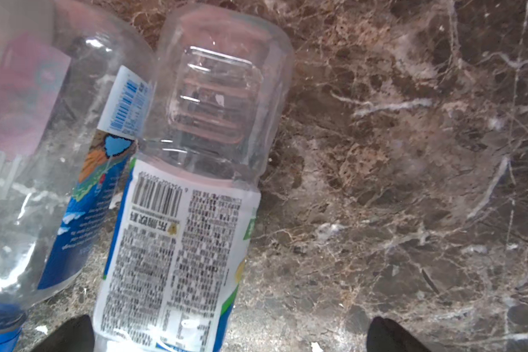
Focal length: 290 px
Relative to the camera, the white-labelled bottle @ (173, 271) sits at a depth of 0.119 m.
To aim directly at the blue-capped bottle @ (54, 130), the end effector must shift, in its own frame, up.
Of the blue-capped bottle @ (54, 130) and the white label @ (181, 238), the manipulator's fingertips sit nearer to the white label.
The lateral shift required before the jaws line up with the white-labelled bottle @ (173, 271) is 0.021 m to the left.
